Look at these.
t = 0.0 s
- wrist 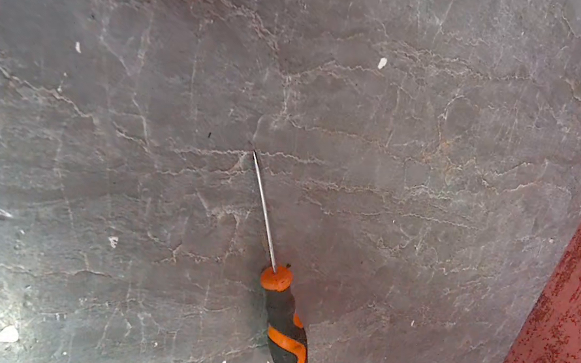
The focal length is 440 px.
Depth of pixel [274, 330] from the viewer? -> approximately 0.272 m
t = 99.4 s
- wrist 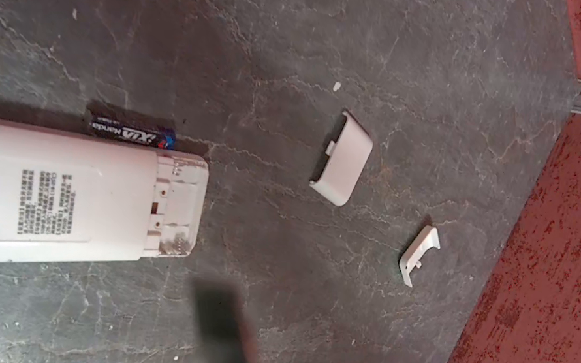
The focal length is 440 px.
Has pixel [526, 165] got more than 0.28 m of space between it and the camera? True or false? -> true
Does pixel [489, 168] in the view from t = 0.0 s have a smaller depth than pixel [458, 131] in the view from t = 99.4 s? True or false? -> true
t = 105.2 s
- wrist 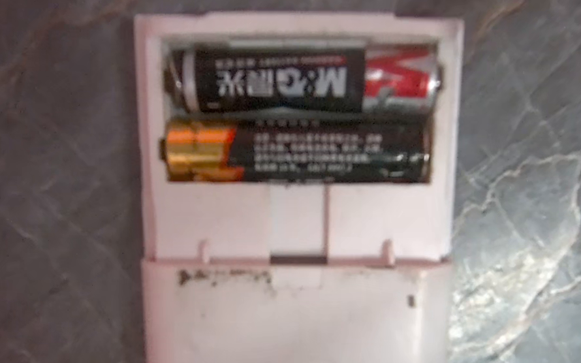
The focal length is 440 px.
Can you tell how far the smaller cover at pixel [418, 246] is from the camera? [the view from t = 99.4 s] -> approximately 0.440 m
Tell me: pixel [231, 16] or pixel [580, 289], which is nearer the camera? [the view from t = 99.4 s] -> pixel [231, 16]
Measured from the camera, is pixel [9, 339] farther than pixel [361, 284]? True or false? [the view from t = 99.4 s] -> false
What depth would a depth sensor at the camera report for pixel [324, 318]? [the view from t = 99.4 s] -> approximately 0.377 m
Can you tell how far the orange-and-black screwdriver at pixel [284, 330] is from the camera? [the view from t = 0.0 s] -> approximately 0.270 m
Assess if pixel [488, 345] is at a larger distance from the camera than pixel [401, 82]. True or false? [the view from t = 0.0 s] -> true
